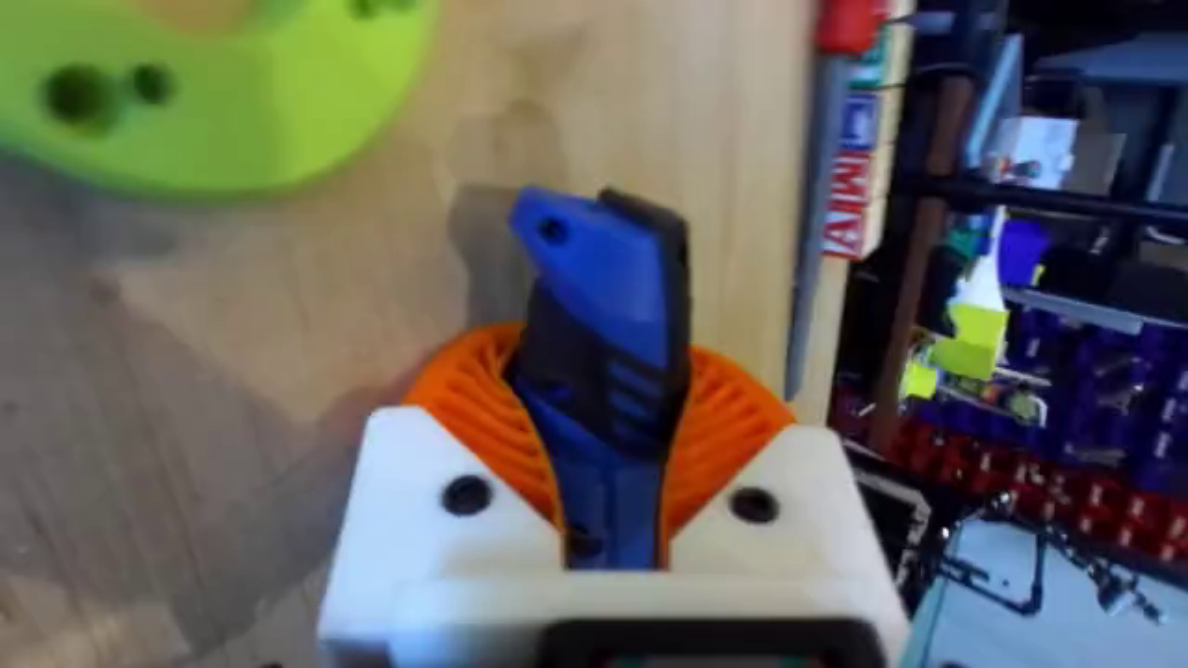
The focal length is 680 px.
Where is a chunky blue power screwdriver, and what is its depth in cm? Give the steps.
Position in the image: (604, 353)
Edge pixels: (509, 379), (687, 379)
Size in pixels = 687 - 509 = 178 px
Physical size ~ 4.6 cm
Distance = focal length * physical size / size in pixels = 680 * 4.6 / 178 = 17.6 cm
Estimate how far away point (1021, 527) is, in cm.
173.3
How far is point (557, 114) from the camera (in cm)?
19.4
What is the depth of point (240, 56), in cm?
10.5
